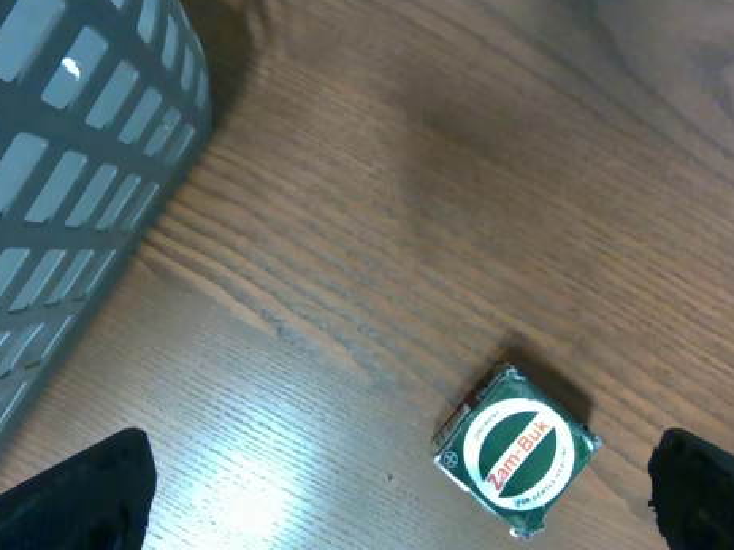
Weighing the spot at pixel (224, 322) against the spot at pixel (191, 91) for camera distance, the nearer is the spot at pixel (191, 91).
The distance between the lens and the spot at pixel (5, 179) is 14.8 centimetres.
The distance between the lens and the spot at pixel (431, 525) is 28.5 centimetres.
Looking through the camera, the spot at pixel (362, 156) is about 29.3 centimetres away.
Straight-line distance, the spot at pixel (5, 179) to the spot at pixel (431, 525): 25.5 centimetres.
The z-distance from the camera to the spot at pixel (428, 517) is 28.5 centimetres.
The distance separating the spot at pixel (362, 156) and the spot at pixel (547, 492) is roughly 20.4 centimetres.
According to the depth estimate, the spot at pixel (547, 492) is 25.2 centimetres from the camera.
